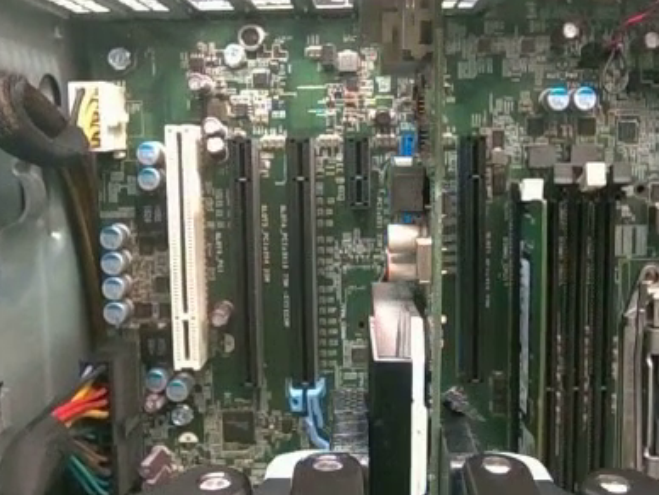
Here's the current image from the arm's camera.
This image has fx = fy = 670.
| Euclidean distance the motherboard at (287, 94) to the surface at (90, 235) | 87 mm |
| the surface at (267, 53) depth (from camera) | 238 mm |
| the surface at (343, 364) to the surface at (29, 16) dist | 159 mm |
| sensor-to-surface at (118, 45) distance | 239 mm |
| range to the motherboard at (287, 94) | 239 mm |
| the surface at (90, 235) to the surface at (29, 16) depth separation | 34 mm |
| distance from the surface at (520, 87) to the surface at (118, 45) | 145 mm |
